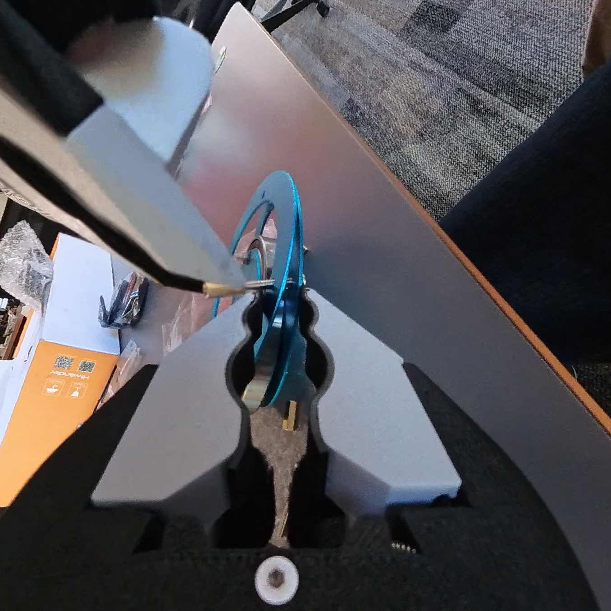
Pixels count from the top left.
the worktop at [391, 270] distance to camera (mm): 174
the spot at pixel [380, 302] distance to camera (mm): 173
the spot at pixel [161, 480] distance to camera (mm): 63
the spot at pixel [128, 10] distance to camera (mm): 101
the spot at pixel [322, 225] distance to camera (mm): 222
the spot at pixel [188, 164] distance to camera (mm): 453
